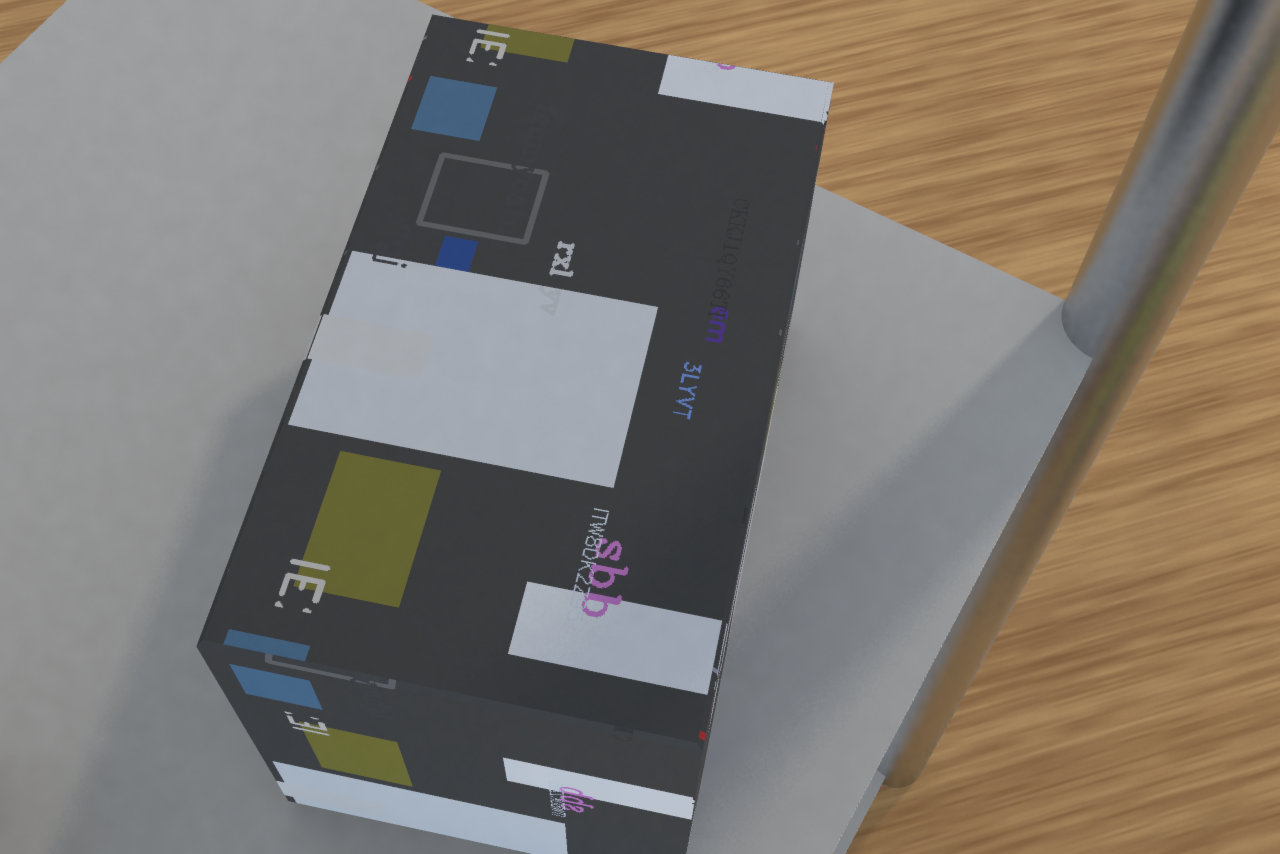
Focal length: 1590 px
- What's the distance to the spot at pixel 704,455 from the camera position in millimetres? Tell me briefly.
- 228 mm or so.
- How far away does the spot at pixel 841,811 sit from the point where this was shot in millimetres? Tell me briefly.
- 276 mm from the camera.
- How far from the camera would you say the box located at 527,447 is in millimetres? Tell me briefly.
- About 228 mm from the camera.
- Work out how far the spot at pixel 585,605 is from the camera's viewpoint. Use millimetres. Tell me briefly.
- I'd say 216 mm.
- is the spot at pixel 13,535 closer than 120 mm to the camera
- Nope
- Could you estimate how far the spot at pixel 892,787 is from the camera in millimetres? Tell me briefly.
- It's about 570 mm away.
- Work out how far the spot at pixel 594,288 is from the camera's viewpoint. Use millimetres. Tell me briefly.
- The spot at pixel 594,288 sits about 242 mm away.
